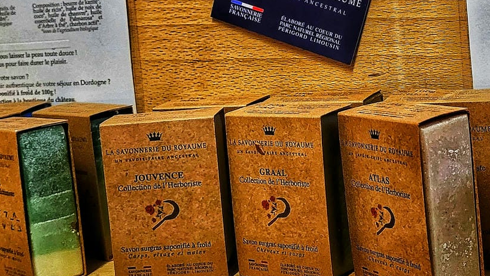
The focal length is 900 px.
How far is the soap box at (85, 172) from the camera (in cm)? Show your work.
Edges: (109, 104), (88, 257)
Physical size ≈ 8.8 cm
Apparent size = √((109 − 88)² + (257 − 104)²) = 154 px
Depth = focal length × physical size / apparent size = 900 × 8.8 / 154 = 51.4 cm
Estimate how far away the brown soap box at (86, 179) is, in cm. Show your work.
Edges: (108, 103), (88, 257)
Physical size ≈ 8.8 cm
Apparent size = √((108 − 88)² + (257 − 103)²) = 155 px
Depth = focal length × physical size / apparent size = 900 × 8.8 / 155 = 51.1 cm
